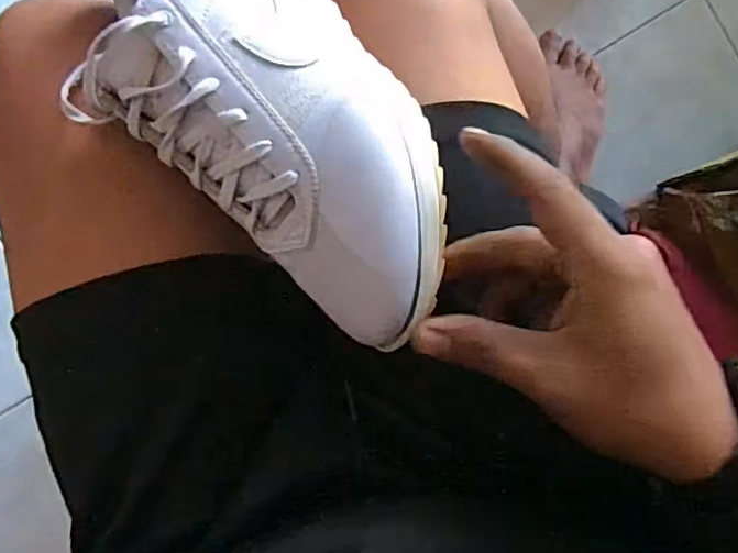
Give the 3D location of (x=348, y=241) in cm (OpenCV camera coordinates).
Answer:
(-0.8, -1.7, 29.7)

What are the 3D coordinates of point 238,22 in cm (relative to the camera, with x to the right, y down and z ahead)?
(-5.9, -11.9, 29.9)

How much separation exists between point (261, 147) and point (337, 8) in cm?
10.2

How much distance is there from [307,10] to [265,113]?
6.9 cm

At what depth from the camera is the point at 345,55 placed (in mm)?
315

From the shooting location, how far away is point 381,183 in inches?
11.41

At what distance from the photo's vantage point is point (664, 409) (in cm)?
24.7

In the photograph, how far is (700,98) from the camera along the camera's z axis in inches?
29.17

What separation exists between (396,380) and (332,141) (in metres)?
0.120

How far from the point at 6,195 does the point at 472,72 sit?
0.863ft

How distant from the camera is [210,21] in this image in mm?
293

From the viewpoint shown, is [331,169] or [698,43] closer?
[331,169]

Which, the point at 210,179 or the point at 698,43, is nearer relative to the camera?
the point at 210,179

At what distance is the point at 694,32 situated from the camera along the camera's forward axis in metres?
0.734

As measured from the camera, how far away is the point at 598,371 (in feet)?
0.826

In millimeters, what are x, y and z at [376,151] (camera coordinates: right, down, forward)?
(5, -58, 291)

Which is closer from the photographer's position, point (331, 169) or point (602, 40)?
point (331, 169)

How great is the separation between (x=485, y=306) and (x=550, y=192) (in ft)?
0.269

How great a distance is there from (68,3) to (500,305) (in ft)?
0.941

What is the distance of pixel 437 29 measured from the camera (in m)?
0.349

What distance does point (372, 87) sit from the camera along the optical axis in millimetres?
303
